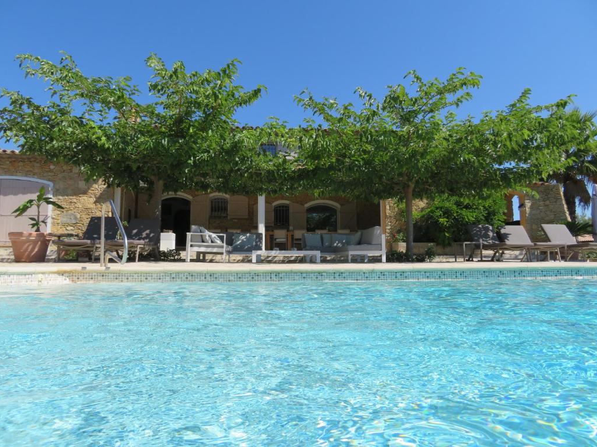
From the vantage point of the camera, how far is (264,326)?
3.40 meters

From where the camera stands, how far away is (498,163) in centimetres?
873

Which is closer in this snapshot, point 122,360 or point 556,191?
point 122,360

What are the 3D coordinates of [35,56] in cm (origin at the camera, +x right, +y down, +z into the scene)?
(-498, -316, 748)

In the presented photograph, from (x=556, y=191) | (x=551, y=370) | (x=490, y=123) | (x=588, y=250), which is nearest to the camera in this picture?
(x=551, y=370)

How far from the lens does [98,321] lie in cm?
357

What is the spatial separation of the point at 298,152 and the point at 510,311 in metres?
6.19

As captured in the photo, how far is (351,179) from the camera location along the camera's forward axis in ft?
31.5

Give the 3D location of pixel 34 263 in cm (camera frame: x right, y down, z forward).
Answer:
(-520, 80, 779)

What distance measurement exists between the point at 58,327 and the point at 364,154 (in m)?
7.07

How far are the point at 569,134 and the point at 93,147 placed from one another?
377 inches

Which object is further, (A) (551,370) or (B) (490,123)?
(B) (490,123)

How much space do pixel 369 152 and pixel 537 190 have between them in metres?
9.08

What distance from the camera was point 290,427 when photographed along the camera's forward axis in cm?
160

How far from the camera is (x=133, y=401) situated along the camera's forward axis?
1.86 metres

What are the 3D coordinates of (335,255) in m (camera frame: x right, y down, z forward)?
(0.93, 0.82, 10.09)

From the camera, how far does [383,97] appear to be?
8570 mm

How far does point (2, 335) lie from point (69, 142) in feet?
19.7

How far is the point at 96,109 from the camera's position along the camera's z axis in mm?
8352

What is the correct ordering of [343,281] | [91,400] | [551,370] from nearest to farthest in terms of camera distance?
[91,400], [551,370], [343,281]

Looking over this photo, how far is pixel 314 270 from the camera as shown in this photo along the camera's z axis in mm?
6656

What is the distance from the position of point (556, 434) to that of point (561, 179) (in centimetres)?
1716

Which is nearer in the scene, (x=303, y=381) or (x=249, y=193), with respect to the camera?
(x=303, y=381)
